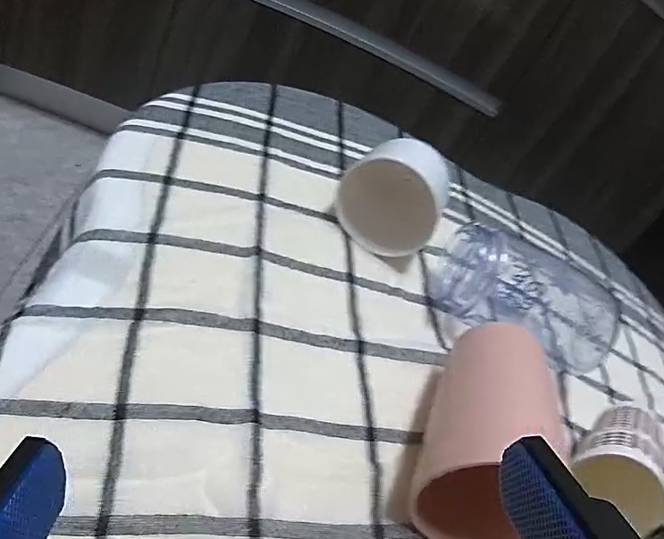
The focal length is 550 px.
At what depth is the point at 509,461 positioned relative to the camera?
11.1cm

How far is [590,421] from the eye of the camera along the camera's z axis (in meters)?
0.360

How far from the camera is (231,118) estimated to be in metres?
0.407

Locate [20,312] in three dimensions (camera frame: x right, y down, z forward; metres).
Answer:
(-0.144, 0.019, 0.224)

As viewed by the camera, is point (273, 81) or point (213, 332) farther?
point (273, 81)

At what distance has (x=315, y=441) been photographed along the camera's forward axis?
25.0cm

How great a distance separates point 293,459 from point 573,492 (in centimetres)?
16.9

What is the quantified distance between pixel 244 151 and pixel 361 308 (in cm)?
14.6

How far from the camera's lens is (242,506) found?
0.691 feet

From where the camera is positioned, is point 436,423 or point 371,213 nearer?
point 436,423

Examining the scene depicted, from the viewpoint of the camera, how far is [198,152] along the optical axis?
0.361 m

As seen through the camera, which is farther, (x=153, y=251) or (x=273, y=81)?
(x=273, y=81)

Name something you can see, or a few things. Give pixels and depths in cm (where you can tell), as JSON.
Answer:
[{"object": "metal handle", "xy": [341, 36], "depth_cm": 88.3}, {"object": "cloth", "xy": [198, 397], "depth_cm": 23.7}, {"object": "pink cup", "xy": [484, 442], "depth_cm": 21.2}, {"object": "clear plastic bottle", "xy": [530, 298]}, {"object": "white cup", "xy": [392, 206], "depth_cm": 34.9}, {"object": "striped cup", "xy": [625, 459], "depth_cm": 24.5}]

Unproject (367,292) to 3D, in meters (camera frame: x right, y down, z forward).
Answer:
(0.022, 0.014, 0.340)

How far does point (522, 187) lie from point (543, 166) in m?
0.063

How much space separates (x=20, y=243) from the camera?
819mm

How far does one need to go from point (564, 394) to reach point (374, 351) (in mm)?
164

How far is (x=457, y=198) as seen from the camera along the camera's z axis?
18.95 inches
